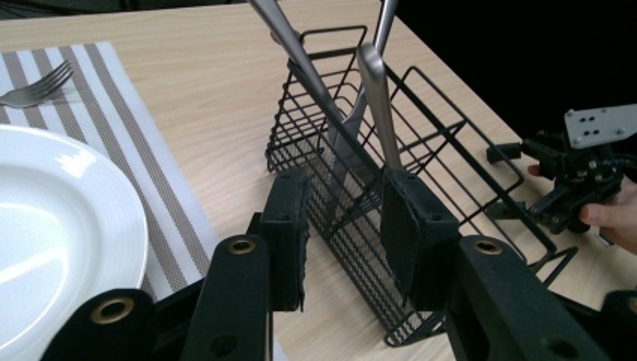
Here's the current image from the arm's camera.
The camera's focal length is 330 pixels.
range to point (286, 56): 17.2 inches
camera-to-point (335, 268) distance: 11.6 inches
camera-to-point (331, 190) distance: 11.1 inches
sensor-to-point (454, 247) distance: 2.9 inches
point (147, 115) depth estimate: 12.7 inches
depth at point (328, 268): 11.5 inches
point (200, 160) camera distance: 12.4 inches
